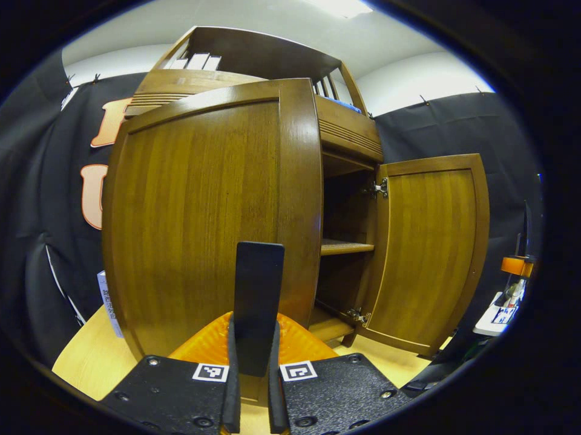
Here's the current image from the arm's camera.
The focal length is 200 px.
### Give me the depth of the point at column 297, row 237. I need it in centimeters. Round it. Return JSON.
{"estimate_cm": 16}

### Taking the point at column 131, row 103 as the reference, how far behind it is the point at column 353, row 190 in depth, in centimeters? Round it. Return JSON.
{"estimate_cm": 34}

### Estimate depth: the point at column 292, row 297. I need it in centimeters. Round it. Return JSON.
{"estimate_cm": 16}

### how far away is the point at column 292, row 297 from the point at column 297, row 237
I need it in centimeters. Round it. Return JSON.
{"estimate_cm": 6}

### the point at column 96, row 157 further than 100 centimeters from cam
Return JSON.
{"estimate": false}

